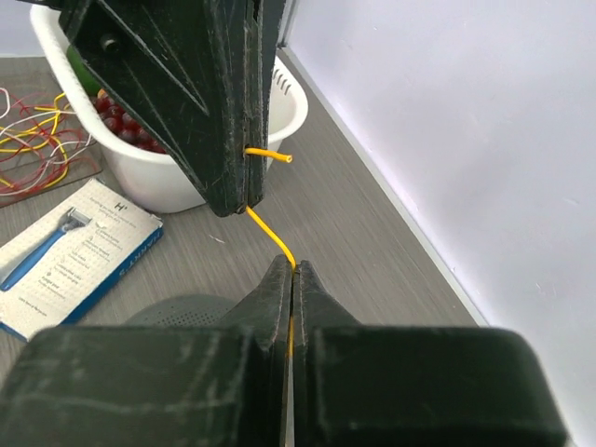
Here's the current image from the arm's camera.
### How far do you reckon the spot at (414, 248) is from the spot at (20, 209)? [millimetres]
approximately 582 millimetres

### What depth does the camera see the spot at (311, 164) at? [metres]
approximately 0.663 metres

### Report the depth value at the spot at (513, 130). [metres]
approximately 0.493 metres

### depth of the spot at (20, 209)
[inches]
approximately 18.2 inches

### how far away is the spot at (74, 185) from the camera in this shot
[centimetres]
approximately 50.1 centimetres

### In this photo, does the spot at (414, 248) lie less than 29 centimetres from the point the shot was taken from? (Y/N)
N

